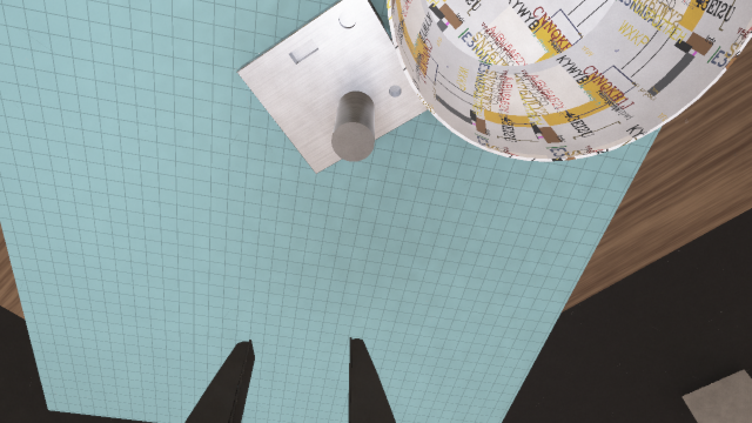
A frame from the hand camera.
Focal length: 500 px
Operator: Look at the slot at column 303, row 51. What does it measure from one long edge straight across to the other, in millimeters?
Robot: 7 millimeters
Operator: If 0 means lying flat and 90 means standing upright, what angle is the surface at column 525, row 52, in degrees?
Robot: 0 degrees
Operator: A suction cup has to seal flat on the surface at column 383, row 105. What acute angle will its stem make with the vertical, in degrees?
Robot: 0 degrees
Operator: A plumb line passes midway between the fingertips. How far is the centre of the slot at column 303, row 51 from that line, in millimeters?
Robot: 37 millimeters
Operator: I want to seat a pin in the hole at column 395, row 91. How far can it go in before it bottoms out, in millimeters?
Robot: 9 millimeters
